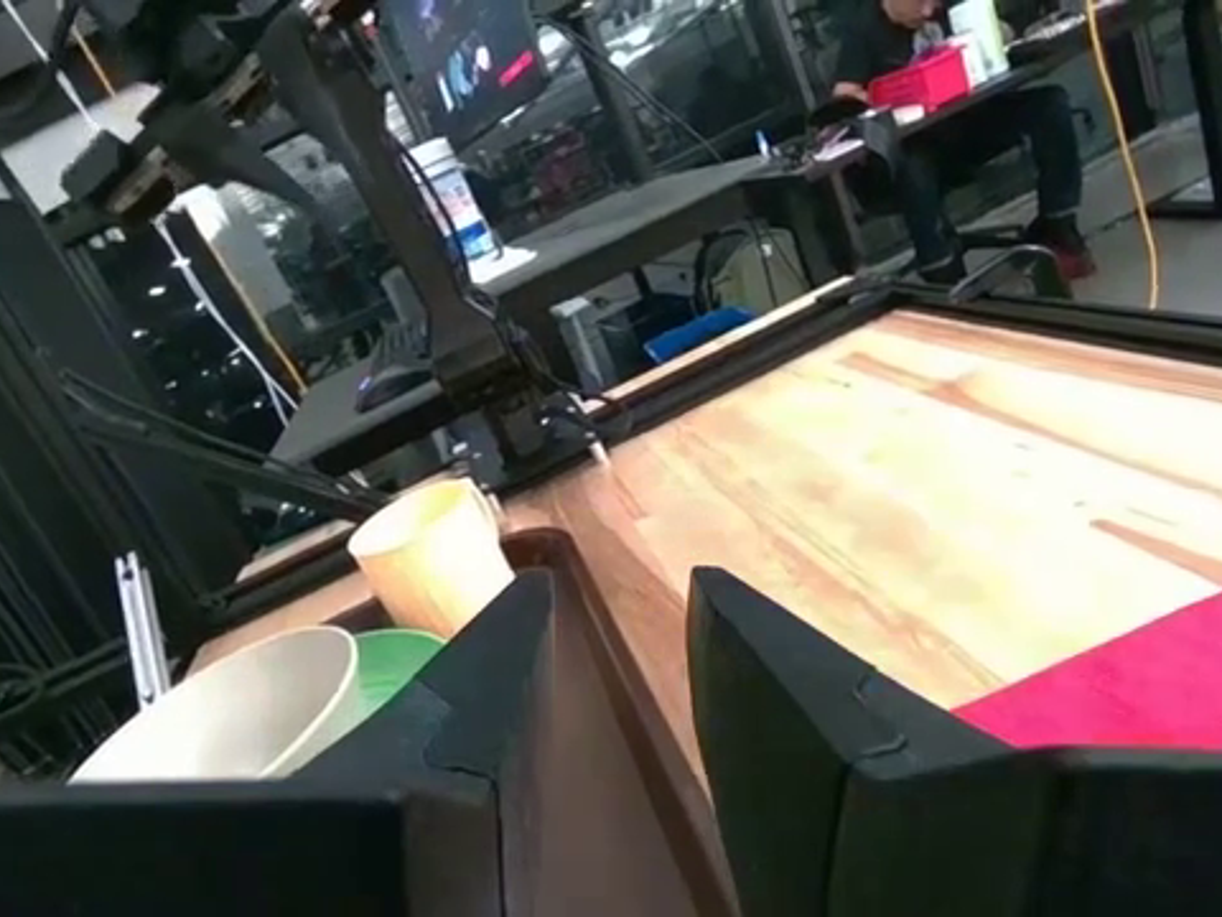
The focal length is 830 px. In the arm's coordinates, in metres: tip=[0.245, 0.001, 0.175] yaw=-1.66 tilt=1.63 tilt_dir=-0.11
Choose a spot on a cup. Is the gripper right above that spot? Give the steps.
Cup: at (434, 561)
Going straight down, the gripper lands: below the picture
Offset right in the picture ~ -0.140 m
Offset up in the picture ~ 0.370 m
Picture right, in the arm's axes = (cos(yaw), sin(yaw)) = (cos(-1.66), sin(-1.66)) = (-0.089, -0.996)
Picture up, in the arm's axes = (-sin(yaw), cos(yaw)) = (0.996, -0.089)
Move = offset right * picture right + offset up * picture up = -0.140 * (-0.089, -0.996) + 0.370 * (0.996, -0.089) = (0.381, 0.107) m
Target = tip + move = (0.245, 0.001) + (0.381, 0.107) = (0.626, 0.108) m
Length of the move = sqrt(0.381**2 + 0.107**2) = 0.396 m
Lined up (within 0.02 m)? 0.396 >= 0.02, so no
